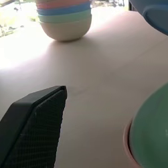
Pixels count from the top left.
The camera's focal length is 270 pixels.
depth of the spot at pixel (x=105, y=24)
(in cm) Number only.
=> 75.3
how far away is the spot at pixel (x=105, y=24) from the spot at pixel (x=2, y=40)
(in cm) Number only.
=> 27.0
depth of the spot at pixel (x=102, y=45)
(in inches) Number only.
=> 24.0
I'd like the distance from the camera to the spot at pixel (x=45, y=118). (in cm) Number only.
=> 8.4
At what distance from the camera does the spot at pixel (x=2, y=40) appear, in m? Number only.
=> 0.711
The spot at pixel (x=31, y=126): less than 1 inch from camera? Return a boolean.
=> False
